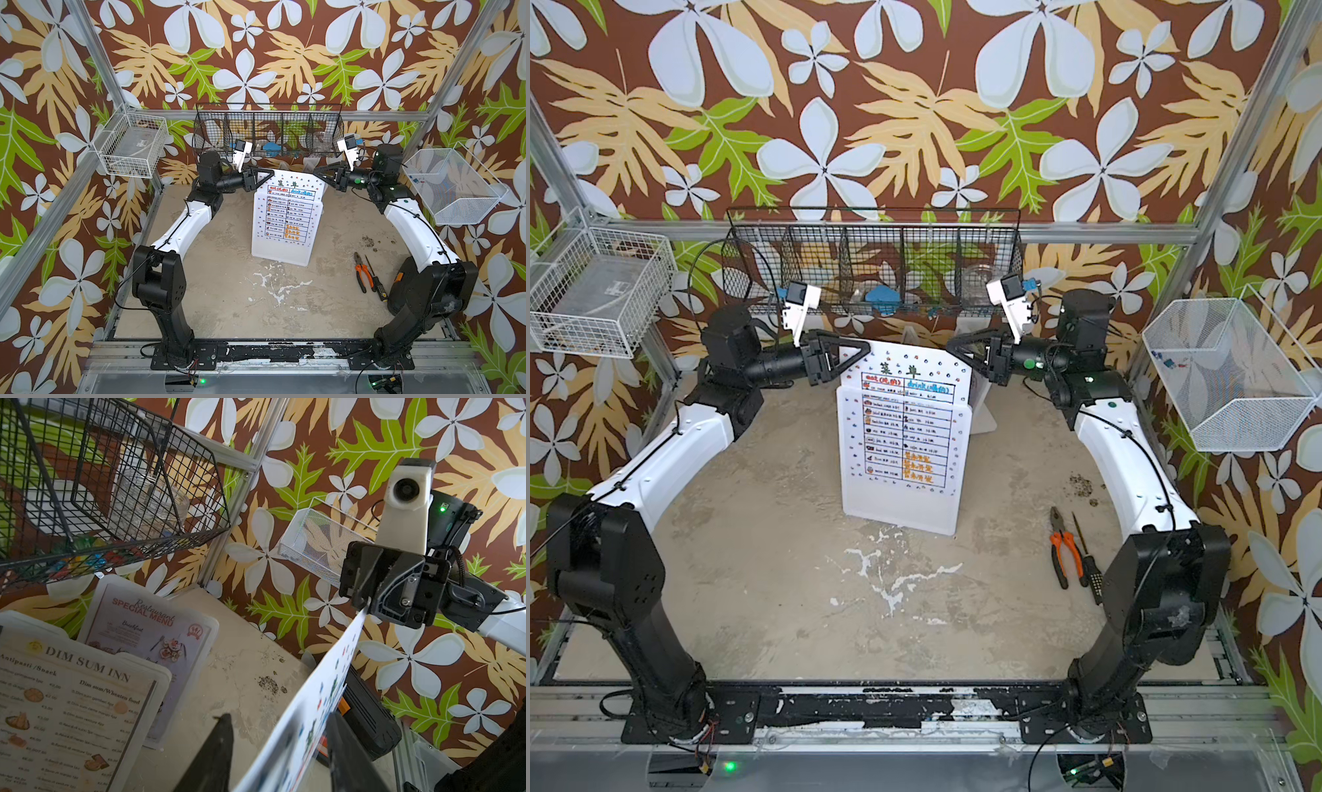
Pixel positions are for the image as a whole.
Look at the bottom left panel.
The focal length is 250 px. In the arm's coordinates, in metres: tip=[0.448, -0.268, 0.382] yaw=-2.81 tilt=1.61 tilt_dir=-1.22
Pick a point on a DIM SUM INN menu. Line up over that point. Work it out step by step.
DIM SUM INN menu: at (56, 702)
Spot straight below the gripper: (283, 725)
Gap right in the picture ~ -0.148 m
Gap up in the picture ~ 0.116 m
Picture right, in the arm's axes = (cos(yaw), sin(yaw)) = (cos(-2.81), sin(-2.81)) = (-0.946, -0.326)
Picture up, in the arm's axes = (-sin(yaw), cos(yaw)) = (0.326, -0.946)
Move = gap right * picture right + gap up * picture up = -0.148 * (-0.946, -0.326) + 0.116 * (0.326, -0.946) = (0.178, -0.061) m
Target = tip + move = (0.448, -0.268) + (0.178, -0.061) = (0.626, -0.329) m
Length of the move = sqrt(0.178**2 + (-0.061)**2) = 0.188 m
Lined up before the move (within 0.02 m)? 0.188 >= 0.02, so no
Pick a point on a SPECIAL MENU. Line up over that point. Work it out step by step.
SPECIAL MENU: at (156, 633)
Spot straight below the gripper: (283, 725)
Gap right in the picture ~ -0.105 m
Gap up in the picture ~ 0.230 m
Picture right, in the arm's axes = (cos(yaw), sin(yaw)) = (cos(-2.81), sin(-2.81)) = (-0.946, -0.326)
Picture up, in the arm's axes = (-sin(yaw), cos(yaw)) = (0.326, -0.946)
Move = gap right * picture right + gap up * picture up = -0.105 * (-0.946, -0.326) + 0.230 * (0.326, -0.946) = (0.174, -0.183) m
Target = tip + move = (0.448, -0.268) + (0.174, -0.183) = (0.622, -0.451) m
Length of the move = sqrt(0.174**2 + (-0.183)**2) = 0.253 m
Lined up before the move (within 0.02 m)? 0.253 >= 0.02, so no
